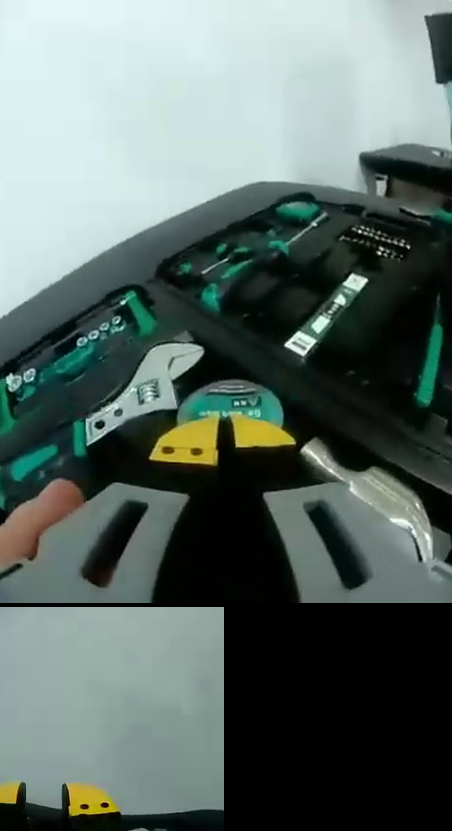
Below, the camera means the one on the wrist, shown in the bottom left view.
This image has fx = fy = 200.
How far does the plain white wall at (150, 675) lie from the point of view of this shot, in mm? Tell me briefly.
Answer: The plain white wall at (150, 675) sits 681mm from the camera.
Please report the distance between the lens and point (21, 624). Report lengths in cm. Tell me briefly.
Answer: From the lens, point (21, 624) is about 82.2cm away.
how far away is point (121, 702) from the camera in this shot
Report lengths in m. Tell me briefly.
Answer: Point (121, 702) has a depth from the camera of 0.673m.
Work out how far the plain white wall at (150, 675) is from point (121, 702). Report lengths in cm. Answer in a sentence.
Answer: A straight line from the plain white wall at (150, 675) to point (121, 702) would be 14.5cm long.
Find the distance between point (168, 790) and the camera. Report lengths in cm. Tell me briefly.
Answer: From the lens, point (168, 790) is about 58.9cm away.
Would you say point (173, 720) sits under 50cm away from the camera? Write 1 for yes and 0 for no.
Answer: 0
